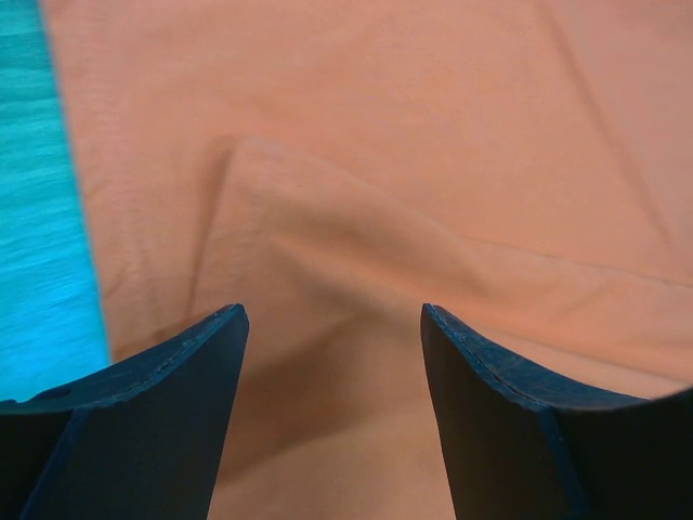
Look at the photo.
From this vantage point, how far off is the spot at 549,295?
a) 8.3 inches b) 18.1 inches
a)
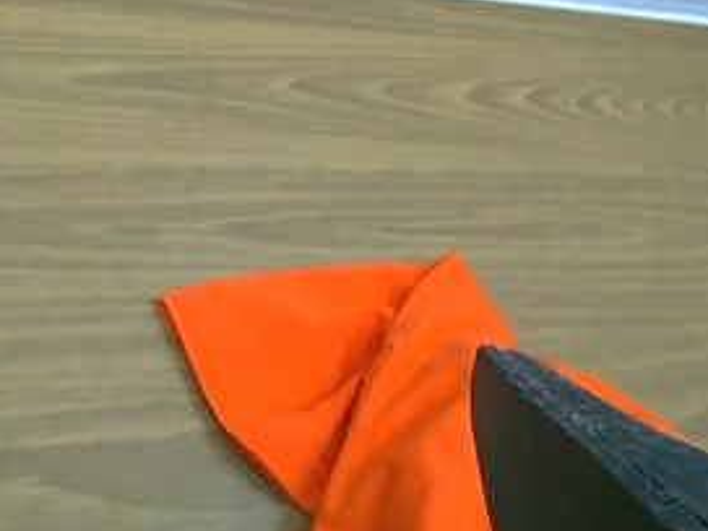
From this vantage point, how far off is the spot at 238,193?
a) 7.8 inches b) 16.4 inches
b)
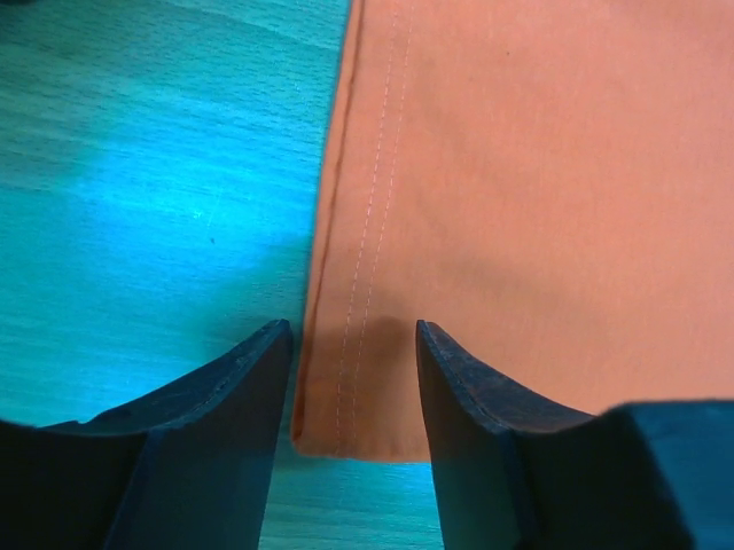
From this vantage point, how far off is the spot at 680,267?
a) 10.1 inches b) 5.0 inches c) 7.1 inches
c)
